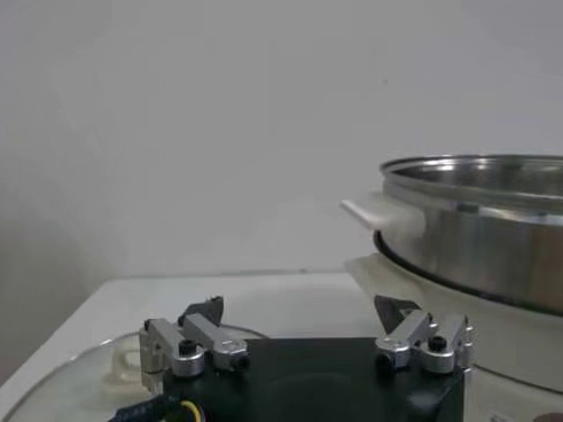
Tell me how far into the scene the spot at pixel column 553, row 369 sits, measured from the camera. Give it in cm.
about 23.7 centimeters
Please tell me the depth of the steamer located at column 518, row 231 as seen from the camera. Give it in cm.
about 22.8 centimeters
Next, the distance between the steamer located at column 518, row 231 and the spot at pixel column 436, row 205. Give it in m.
about 0.056 meters
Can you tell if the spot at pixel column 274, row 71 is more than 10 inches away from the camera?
yes
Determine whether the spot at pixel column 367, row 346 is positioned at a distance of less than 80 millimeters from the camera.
no
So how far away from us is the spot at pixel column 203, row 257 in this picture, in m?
about 0.654 meters
